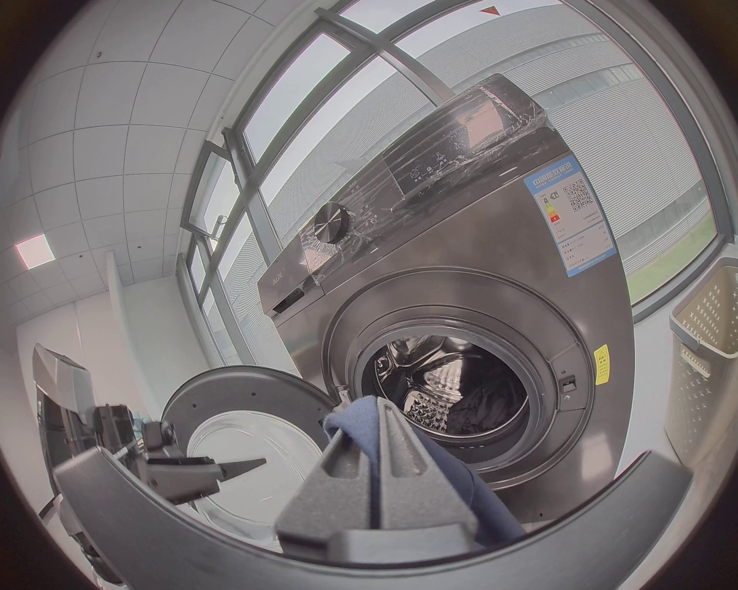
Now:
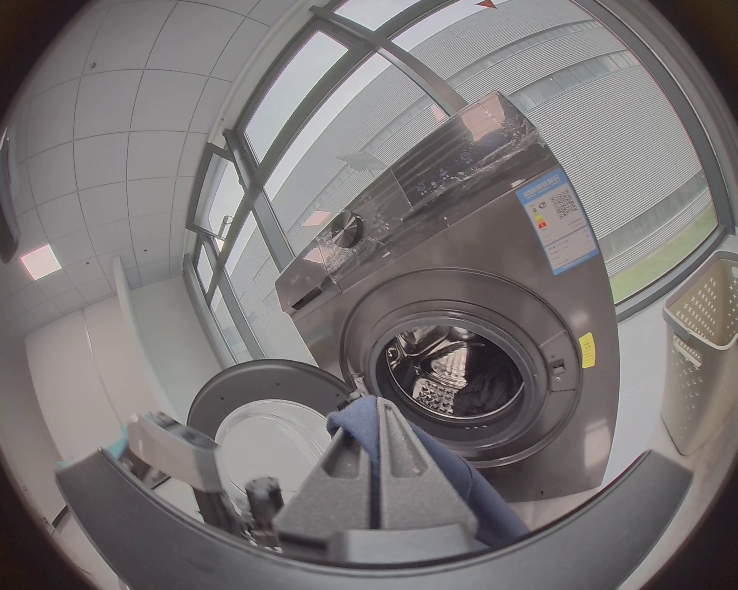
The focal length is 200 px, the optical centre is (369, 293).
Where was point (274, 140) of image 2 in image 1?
[272, 139]
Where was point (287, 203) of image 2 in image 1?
[284, 208]
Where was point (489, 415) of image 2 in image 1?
[487, 434]
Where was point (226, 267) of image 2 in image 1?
[219, 268]
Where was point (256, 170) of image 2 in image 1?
[253, 170]
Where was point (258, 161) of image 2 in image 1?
[255, 161]
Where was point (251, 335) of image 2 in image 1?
[241, 340]
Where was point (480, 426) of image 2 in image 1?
[476, 446]
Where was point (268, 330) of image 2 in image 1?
[258, 334]
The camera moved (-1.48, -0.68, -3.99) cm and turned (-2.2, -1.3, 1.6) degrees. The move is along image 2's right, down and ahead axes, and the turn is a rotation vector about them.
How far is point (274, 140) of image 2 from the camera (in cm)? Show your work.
In image 1: (272, 139)
Lens distortion: too large to triangulate
Depth by eye: about 126.2 cm
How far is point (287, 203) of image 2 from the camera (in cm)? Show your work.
In image 1: (284, 208)
Lens distortion: too large to triangulate
Depth by eye: about 145.1 cm
